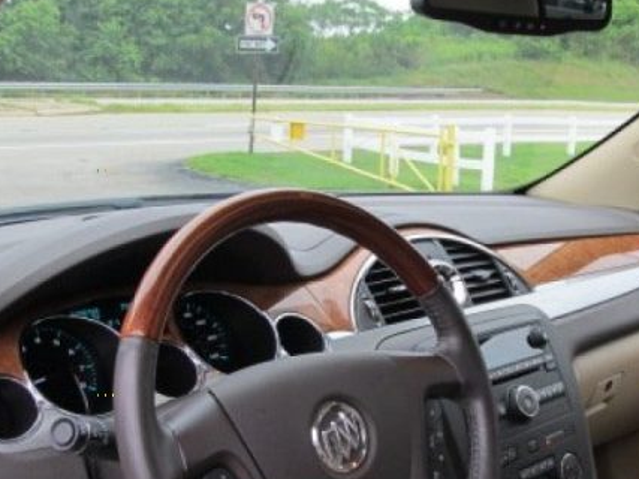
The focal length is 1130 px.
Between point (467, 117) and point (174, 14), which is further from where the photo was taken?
point (467, 117)

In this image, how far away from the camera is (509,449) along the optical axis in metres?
2.19

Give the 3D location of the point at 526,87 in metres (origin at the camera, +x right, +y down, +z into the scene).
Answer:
(0.56, -0.41, 3.06)

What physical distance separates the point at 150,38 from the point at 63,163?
33 centimetres

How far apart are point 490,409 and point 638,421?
1.55 m

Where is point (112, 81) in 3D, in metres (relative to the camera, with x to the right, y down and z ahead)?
(-0.35, -0.27, 1.98)

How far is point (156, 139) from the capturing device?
2.23 metres

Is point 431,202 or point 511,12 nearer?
point 511,12

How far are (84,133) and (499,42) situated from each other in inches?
41.8

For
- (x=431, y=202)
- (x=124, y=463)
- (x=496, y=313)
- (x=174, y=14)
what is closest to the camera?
(x=124, y=463)

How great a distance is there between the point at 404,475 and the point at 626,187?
2.02 m

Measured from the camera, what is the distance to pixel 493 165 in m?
3.32

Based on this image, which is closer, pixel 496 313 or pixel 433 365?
pixel 433 365

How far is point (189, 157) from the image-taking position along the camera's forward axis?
238 cm

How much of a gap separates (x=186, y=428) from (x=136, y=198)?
45.1 inches

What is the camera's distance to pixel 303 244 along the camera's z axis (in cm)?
225

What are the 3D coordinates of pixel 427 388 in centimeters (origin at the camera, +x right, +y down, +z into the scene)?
(16, 22, 167)

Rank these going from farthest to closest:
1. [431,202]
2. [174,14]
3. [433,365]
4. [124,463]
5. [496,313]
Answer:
1. [431,202]
2. [496,313]
3. [174,14]
4. [433,365]
5. [124,463]

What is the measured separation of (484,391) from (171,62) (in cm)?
82

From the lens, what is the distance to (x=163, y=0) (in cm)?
197

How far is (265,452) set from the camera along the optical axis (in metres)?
1.47

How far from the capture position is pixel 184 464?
141cm

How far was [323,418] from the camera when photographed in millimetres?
1538
